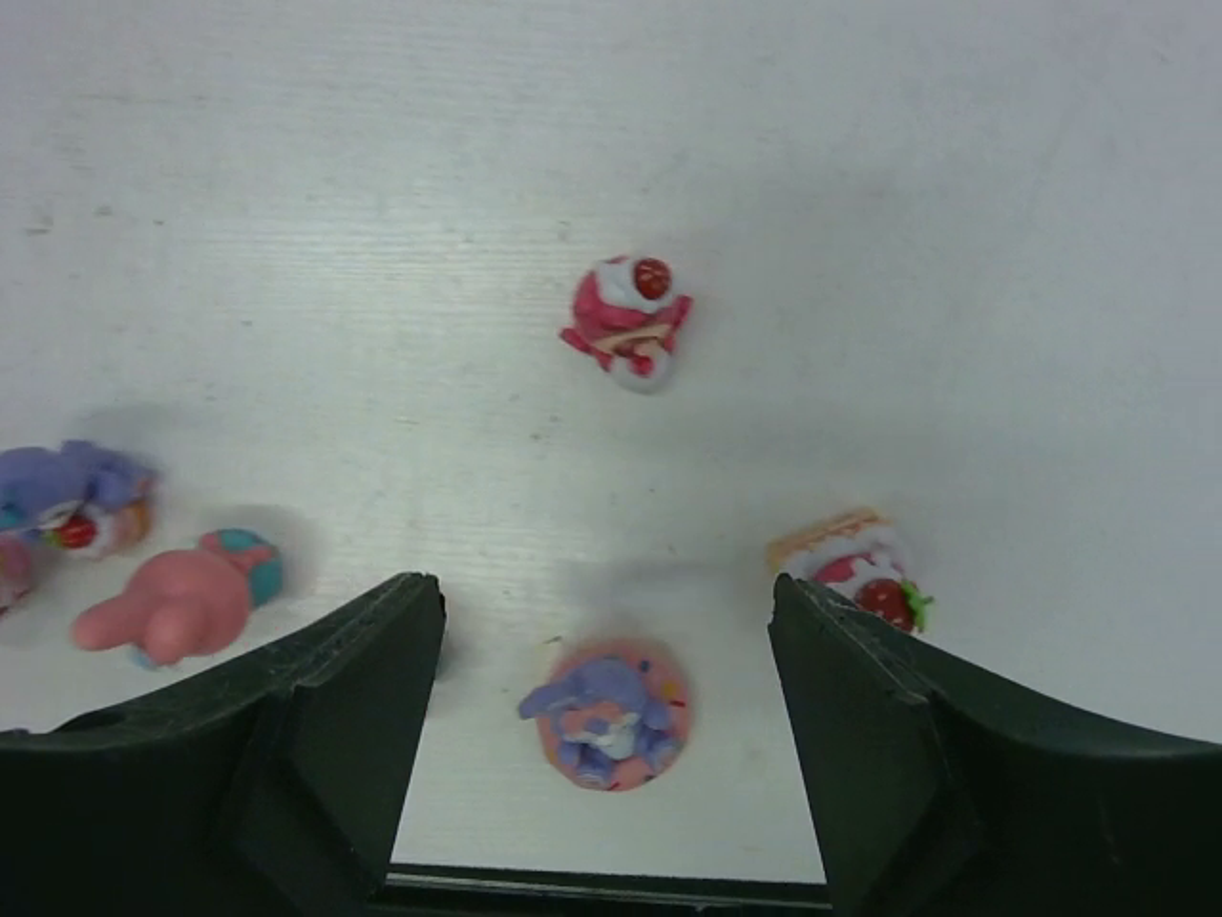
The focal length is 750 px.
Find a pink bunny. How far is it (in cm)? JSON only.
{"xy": [176, 602], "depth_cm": 25.8}
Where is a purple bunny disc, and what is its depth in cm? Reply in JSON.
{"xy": [608, 713], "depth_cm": 27.0}
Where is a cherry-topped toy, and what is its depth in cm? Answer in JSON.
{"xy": [631, 318], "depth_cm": 24.4}
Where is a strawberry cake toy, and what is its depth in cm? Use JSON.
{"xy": [854, 564], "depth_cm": 26.6}
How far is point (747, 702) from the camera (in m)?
0.318
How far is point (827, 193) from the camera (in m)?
0.293
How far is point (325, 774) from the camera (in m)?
0.092
